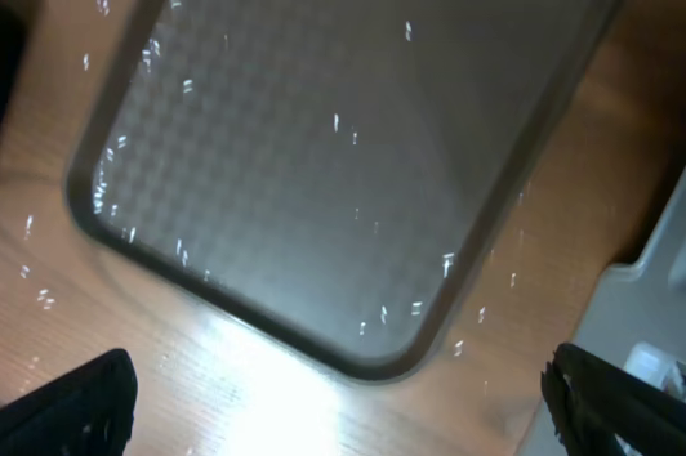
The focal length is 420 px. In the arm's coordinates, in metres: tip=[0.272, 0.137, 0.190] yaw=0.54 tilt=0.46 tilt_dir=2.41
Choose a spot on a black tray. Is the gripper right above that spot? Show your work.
Black tray: at (325, 218)
Where the gripper would land: (376, 284)
Gap right in the image ~ -0.036 m
Gap up in the image ~ 0.046 m
Image right, in the arm's axes = (cos(yaw), sin(yaw)) = (cos(0.54), sin(0.54)) = (0.858, 0.514)
Image up, in the arm's axes = (-sin(yaw), cos(yaw)) = (-0.514, 0.858)
Move = gap right * image right + gap up * image up = -0.036 * (0.858, 0.514) + 0.046 * (-0.514, 0.858) = (-0.055, 0.021) m
Goal = tip + move = (0.272, 0.137) + (-0.055, 0.021) = (0.217, 0.158) m
Distance to move = sqrt((-0.055)**2 + 0.021**2) = 0.059 m
Lined up (within 0.02 m)? 0.059 >= 0.02, so no
